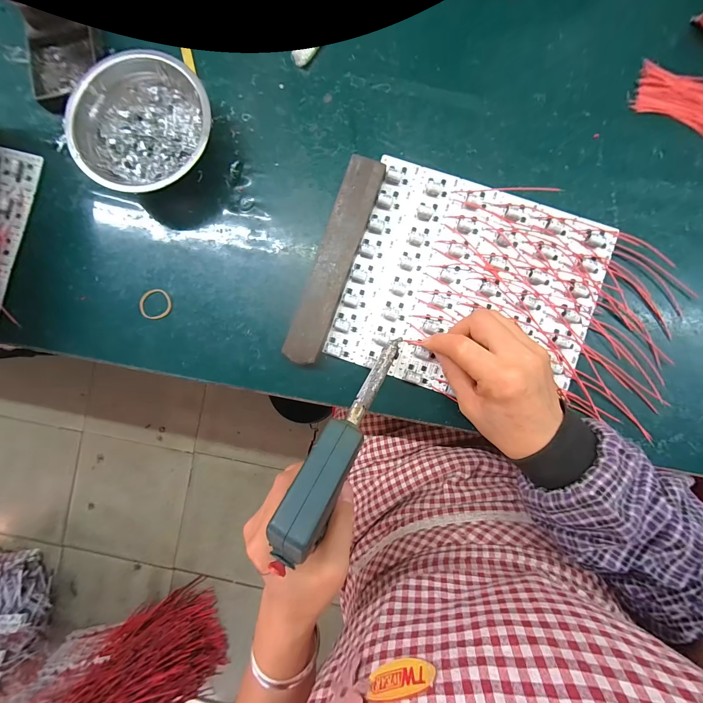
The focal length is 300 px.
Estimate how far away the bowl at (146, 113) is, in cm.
28.4
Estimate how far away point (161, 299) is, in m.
0.297
